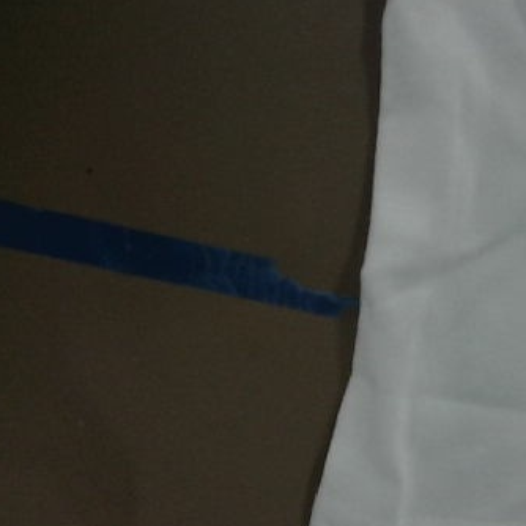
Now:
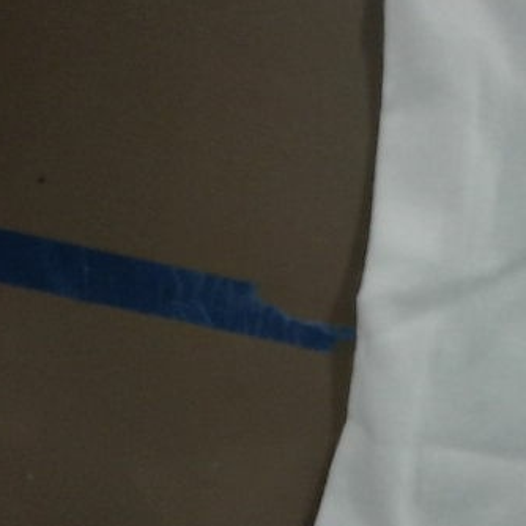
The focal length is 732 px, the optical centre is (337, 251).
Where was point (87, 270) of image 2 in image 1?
[133, 249]
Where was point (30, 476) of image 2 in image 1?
[84, 424]
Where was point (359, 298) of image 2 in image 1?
[362, 272]
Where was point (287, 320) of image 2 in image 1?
[301, 291]
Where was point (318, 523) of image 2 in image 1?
[328, 462]
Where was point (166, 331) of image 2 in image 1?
[199, 301]
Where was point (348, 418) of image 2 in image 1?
[353, 372]
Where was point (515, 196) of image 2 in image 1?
[492, 186]
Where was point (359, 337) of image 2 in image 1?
[362, 305]
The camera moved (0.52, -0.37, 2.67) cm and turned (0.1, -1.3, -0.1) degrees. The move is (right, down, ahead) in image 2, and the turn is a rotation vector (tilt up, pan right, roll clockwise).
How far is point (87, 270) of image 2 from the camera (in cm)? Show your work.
Match in image 1: (133, 249)
Lens distortion: small
With the camera's turn undone = (133, 249) rotated by (-0.1, 1.3, 0.1) degrees = (151, 250)
Shift in x = 151 - 87 = 64 px
Pixels from centre = 151 - 337 = -186 px
Depth = (focal length * move right - pixels from centre * move ahead) / shift = (732 * 0.52 - (-186) * 2.67) / 64 = (380.64 - (-496.62)) / 64 = 877.26 / 64 = 13.7 cm
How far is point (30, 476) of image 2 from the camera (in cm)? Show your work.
Match in image 1: (84, 424)
Lens distortion: small
With the camera's turn undone = (84, 424) rotated by (-0.1, 1.3, 0.1) degrees = (102, 424)
Shift in x = 102 - 30 = 72 px
Pixels from centre = 102 - 337 = -235 px
Depth = (focal length * move right - pixels from centre * move ahead) / shift = (732 * 0.52 - (-235) * 2.67) / 72 = (380.64 - (-627.45)) / 72 = 1008.09 / 72 = 14.0 cm
